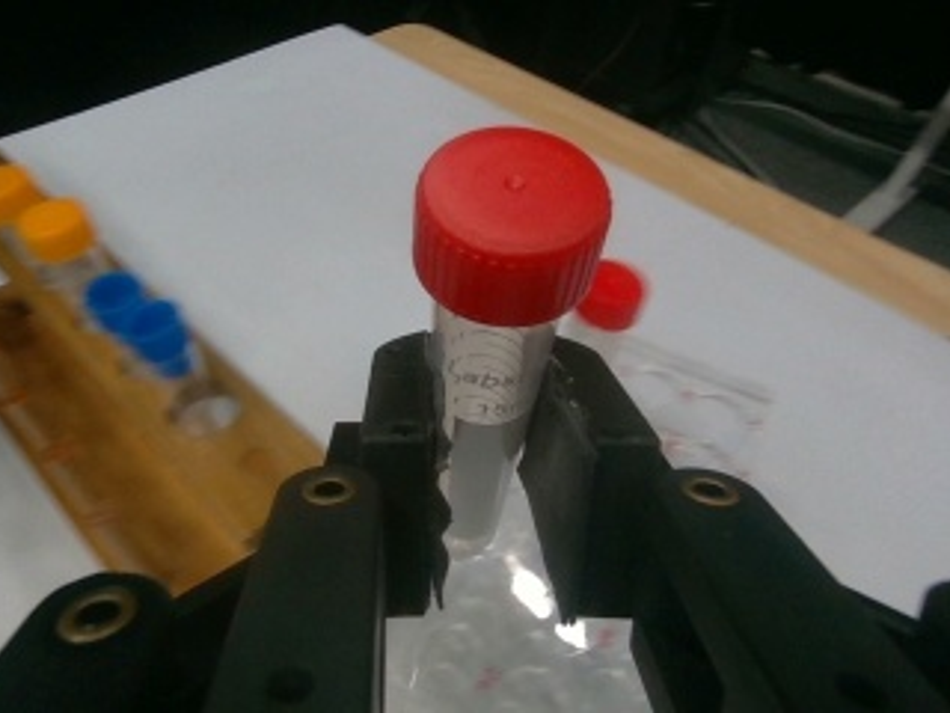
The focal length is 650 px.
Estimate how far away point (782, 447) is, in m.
0.31
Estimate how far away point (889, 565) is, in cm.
26.8
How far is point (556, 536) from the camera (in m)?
0.08
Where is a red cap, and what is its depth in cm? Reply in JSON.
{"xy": [512, 200], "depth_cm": 5.4}
